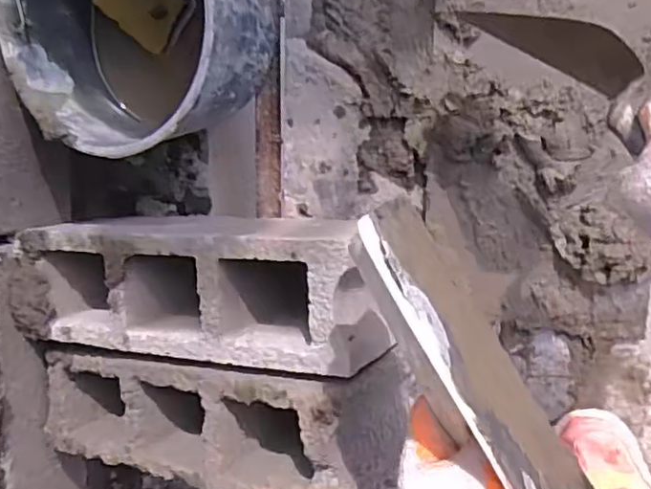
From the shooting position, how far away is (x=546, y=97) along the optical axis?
0.688 m

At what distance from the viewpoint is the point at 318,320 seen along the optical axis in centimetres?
55.6

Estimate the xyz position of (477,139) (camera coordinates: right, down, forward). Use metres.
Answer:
(0.159, -0.110, 0.676)

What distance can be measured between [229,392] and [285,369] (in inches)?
2.53

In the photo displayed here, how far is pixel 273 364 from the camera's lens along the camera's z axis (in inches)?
22.74

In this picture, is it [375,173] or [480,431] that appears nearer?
[480,431]

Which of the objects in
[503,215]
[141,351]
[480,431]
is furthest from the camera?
[503,215]

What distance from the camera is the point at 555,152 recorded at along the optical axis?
2.264ft

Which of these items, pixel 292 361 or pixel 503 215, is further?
pixel 503 215

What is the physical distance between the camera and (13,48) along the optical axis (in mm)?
664

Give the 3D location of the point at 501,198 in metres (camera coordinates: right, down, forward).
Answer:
(0.197, -0.051, 0.725)

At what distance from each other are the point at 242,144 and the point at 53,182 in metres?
0.284

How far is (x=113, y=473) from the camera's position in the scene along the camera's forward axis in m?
0.927

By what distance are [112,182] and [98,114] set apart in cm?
14.3

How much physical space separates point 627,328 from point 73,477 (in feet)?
2.346

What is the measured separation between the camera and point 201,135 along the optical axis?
0.859m

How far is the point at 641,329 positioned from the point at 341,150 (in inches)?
15.64

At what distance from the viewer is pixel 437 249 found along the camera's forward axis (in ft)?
1.574

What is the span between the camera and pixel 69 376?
28.92 inches

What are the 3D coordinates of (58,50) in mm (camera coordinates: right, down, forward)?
(-301, -219, 724)

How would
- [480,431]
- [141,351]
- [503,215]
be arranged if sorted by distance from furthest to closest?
1. [503,215]
2. [141,351]
3. [480,431]

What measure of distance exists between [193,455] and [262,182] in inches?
13.08

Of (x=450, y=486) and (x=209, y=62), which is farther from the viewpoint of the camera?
(x=209, y=62)
